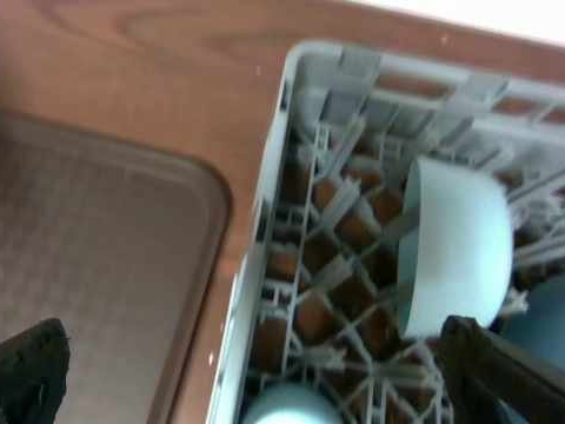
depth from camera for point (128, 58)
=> I'd say 377 mm.
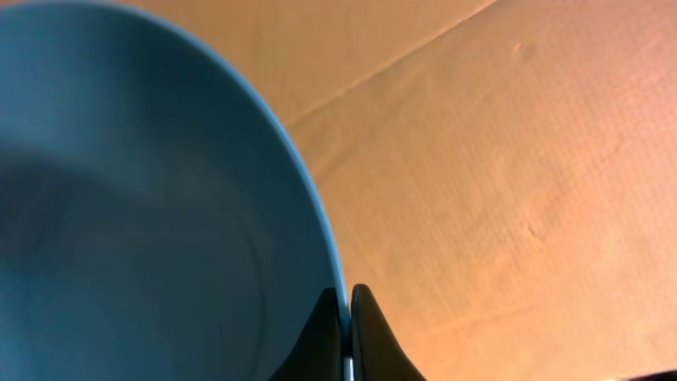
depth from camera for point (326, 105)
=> I'd say 341 mm.
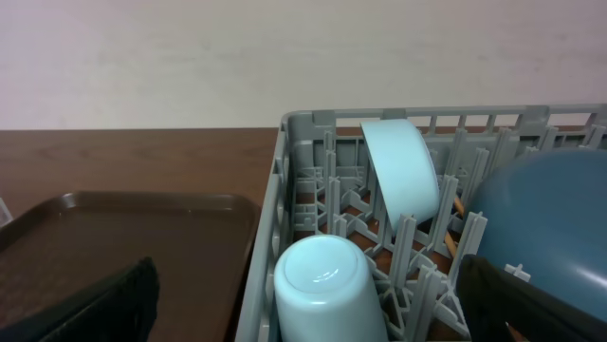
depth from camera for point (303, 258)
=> I'd say 188 mm.
